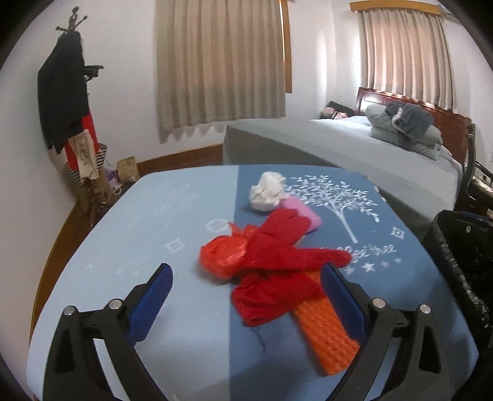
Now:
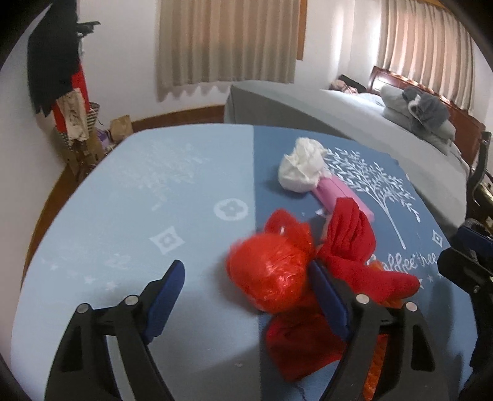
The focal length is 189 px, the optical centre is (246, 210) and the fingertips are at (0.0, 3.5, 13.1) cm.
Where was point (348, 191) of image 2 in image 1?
[301, 206]
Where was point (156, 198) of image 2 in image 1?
[164, 222]
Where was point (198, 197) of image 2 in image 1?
[195, 219]
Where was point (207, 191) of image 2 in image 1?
[201, 215]
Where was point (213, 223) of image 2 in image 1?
[205, 234]
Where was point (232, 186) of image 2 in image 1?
[219, 211]
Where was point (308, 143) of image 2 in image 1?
[268, 176]
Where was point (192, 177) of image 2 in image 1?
[191, 206]
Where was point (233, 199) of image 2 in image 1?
[219, 219]
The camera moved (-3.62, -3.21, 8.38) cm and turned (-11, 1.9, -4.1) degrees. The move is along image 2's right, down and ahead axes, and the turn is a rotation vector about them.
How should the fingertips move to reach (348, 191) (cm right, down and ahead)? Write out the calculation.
In image 1: (301, 206)
Lens distortion: too large to triangulate
Depth ≈ 18.5 cm
Right of the camera ≈ 11.2 cm
Down from the camera ≈ -2.0 cm
Offset = (right, down, depth) − fingertips = (11.2, -2.0, 18.5) − (0.0, 3.5, 13.1) = (11.2, -5.5, 5.4) cm
Between the fingers? no
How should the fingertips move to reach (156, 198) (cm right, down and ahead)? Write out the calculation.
In image 1: (164, 222)
Lens distortion: too large to triangulate
Depth ≈ 19.2 cm
Right of the camera ≈ -10.0 cm
Down from the camera ≈ -1.3 cm
Offset = (right, down, depth) − fingertips = (-10.0, -1.3, 19.2) − (0.0, 3.5, 13.1) = (-10.0, -4.8, 6.1) cm
Between the fingers? no
